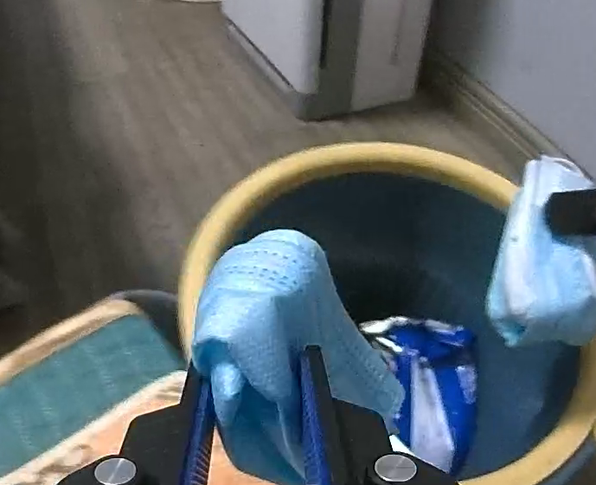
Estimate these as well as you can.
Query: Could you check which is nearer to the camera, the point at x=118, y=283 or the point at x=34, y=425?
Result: The point at x=34, y=425 is in front.
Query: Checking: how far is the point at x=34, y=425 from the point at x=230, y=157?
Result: 0.578m or so.
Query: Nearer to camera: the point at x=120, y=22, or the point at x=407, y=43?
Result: The point at x=407, y=43 is closer.
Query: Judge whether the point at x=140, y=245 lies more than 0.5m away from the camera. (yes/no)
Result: Yes.
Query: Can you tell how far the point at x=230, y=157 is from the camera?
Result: Depth: 0.781m.
